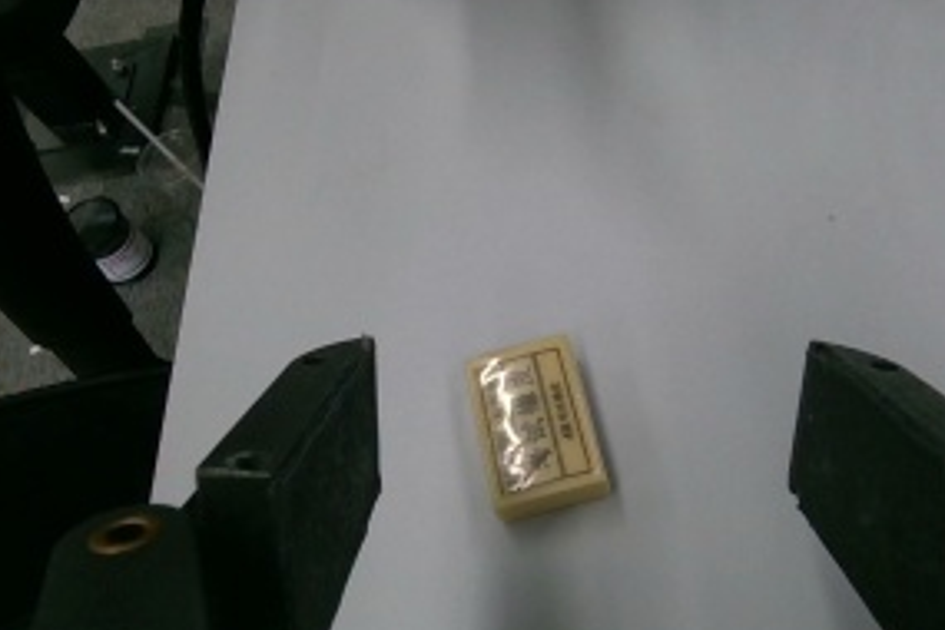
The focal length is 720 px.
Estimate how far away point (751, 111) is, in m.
0.187
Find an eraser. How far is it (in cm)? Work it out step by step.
Location: (538, 426)
Opposite edges: (514, 346), (556, 507)
Apparent size = √((556 − 514)² + (507 − 346)²) = 166 px
Physical size ≈ 3.3 cm
Distance from the camera = focal length × physical size / apparent size = 720 × 3.3 / 166 = 14.3 cm
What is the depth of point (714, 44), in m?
0.200
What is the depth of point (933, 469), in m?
0.071
